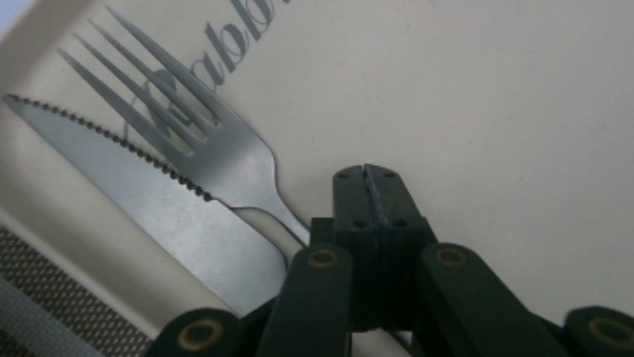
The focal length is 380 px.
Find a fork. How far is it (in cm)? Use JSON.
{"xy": [223, 157], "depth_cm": 11.7}
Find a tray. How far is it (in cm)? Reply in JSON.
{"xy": [497, 79], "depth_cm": 12.2}
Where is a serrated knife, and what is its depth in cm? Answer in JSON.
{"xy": [211, 241], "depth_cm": 11.3}
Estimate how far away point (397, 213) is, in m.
0.080
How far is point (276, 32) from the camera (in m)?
0.124
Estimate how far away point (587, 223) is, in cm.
11.5
